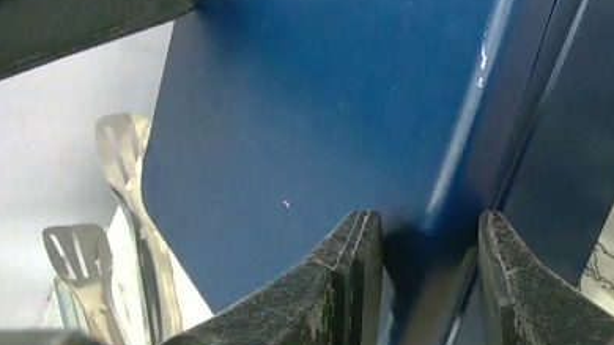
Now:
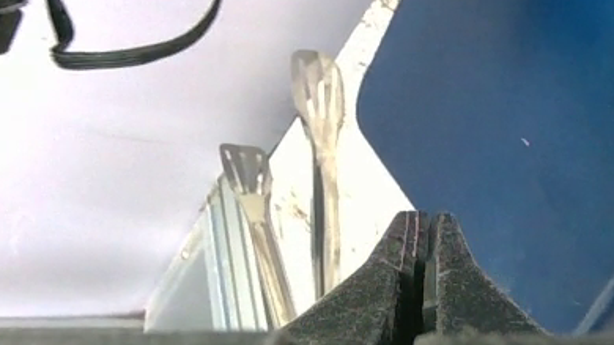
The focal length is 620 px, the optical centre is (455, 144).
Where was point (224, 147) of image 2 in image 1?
[48, 231]
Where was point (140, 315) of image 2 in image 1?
out of view
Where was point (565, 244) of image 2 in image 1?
hidden
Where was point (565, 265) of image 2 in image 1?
out of view
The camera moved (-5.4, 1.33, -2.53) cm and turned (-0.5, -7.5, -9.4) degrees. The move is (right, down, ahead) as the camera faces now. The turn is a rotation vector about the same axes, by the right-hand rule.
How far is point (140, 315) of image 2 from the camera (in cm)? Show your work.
Same point in image 1: out of view, so can't triangulate
Estimated depth: about 72.9 cm
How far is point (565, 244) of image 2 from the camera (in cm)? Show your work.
Same point in image 1: hidden, so can't triangulate
Estimated depth: about 19.6 cm
